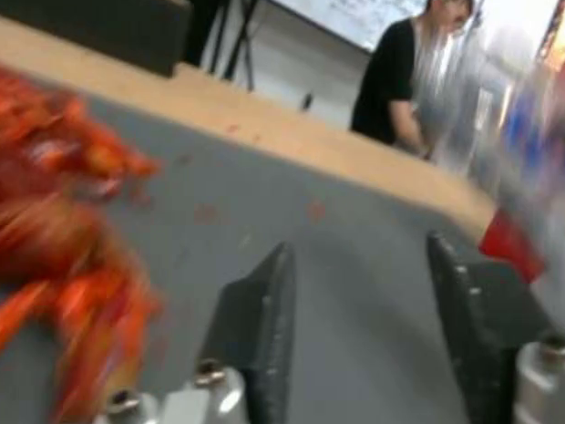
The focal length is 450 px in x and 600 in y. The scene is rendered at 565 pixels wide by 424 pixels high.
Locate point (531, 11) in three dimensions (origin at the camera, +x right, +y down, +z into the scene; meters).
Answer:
(1.739, -1.050, 2.948)

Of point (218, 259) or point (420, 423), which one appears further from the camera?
point (218, 259)

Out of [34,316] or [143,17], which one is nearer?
[34,316]

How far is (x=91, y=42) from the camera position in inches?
22.09

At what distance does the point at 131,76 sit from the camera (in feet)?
1.810

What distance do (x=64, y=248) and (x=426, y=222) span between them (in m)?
0.477

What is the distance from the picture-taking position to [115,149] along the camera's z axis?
1.071 feet

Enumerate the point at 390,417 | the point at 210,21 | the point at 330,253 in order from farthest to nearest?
the point at 210,21 > the point at 330,253 > the point at 390,417

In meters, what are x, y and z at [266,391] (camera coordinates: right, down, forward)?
(-0.003, 0.027, 0.087)

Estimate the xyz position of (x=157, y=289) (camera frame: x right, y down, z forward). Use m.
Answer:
(-0.071, 0.034, 0.260)

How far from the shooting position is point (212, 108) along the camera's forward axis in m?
0.582

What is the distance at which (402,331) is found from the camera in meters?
0.331

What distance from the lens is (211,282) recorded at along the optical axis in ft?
0.940

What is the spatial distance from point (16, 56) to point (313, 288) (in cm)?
34.0

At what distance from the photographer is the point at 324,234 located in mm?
415

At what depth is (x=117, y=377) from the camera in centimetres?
17.5

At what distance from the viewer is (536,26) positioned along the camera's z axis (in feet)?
9.618

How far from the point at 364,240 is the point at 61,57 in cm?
35.5

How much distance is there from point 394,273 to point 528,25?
313.1 cm

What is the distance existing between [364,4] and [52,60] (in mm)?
2366

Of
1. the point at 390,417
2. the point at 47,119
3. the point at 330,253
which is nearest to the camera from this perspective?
the point at 390,417

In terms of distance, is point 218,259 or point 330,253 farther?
point 330,253

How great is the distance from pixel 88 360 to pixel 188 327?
0.244 ft
